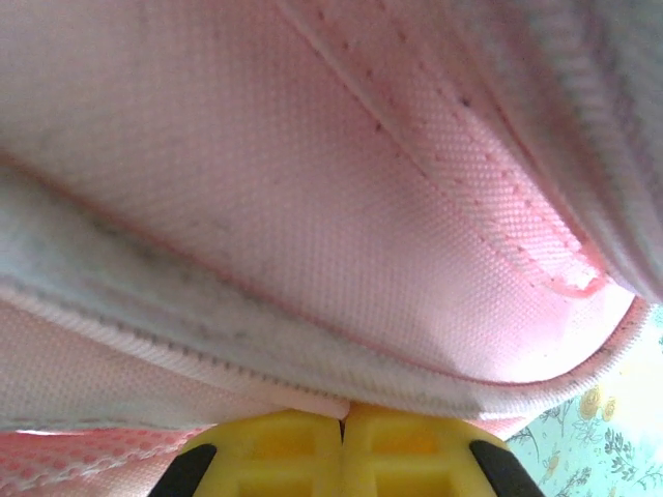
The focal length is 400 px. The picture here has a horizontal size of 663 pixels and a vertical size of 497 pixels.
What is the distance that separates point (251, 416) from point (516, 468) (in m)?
0.043

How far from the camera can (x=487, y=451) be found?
60 mm

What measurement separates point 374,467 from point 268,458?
0.052 feet

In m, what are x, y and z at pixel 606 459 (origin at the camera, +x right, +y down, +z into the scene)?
(0.257, 0.199, 0.378)

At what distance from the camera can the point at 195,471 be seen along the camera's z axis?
0.184ft

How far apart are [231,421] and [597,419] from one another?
0.399 meters

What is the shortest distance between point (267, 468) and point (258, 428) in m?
0.012

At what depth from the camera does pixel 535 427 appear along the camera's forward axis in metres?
0.302

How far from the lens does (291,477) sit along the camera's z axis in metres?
0.058

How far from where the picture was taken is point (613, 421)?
373 mm

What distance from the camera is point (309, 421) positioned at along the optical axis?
70 millimetres

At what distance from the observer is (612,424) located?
37.3cm

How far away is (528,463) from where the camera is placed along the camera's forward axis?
0.305 m

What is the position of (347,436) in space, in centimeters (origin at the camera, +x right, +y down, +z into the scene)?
(0.2, 3.0, 6.5)

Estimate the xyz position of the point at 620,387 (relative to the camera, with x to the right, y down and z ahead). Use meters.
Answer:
(0.264, 0.128, 0.369)

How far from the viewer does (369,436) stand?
0.065 metres
